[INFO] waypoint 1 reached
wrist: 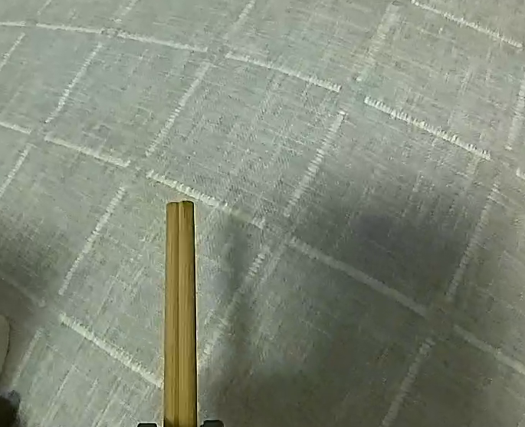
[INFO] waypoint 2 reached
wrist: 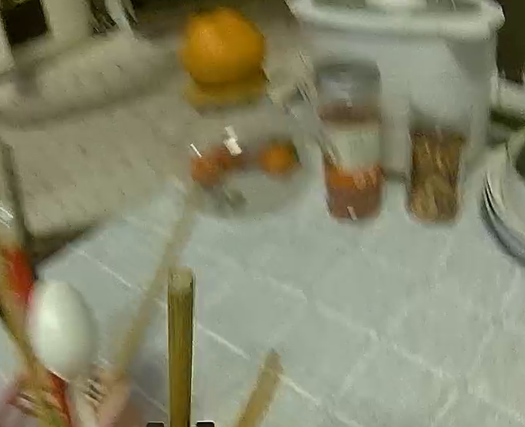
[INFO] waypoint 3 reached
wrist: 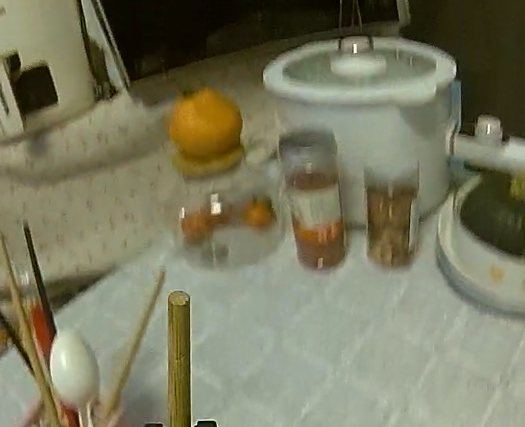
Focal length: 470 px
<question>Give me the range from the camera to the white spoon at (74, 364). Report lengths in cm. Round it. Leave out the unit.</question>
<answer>29</answer>
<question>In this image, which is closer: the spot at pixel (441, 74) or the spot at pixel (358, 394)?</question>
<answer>spot at pixel (358, 394)</answer>
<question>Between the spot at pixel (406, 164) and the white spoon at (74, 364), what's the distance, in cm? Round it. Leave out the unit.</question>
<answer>36</answer>
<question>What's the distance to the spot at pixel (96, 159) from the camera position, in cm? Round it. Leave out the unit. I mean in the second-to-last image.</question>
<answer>68</answer>
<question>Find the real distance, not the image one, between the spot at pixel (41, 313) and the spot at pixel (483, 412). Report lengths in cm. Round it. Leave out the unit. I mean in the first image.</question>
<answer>18</answer>
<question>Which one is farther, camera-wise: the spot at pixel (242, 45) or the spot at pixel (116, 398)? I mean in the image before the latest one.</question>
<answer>spot at pixel (242, 45)</answer>
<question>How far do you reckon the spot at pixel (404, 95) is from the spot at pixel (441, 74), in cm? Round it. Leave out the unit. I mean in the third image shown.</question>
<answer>8</answer>
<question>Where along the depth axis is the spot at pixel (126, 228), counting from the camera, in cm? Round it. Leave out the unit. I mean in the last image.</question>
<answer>77</answer>
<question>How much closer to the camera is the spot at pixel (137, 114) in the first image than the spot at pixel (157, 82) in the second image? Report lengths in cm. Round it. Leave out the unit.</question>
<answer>44</answer>
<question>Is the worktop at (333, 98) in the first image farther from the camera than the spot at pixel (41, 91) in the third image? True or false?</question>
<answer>False</answer>
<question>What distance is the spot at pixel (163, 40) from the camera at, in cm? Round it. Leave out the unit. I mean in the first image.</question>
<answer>24</answer>
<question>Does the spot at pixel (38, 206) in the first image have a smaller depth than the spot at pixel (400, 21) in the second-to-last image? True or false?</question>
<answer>True</answer>
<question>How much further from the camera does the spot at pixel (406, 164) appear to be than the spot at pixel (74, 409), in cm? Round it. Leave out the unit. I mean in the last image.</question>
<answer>17</answer>
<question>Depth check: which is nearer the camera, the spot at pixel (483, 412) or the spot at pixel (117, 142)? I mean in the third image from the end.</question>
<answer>spot at pixel (483, 412)</answer>
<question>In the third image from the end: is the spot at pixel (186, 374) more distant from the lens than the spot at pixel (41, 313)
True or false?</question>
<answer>False</answer>
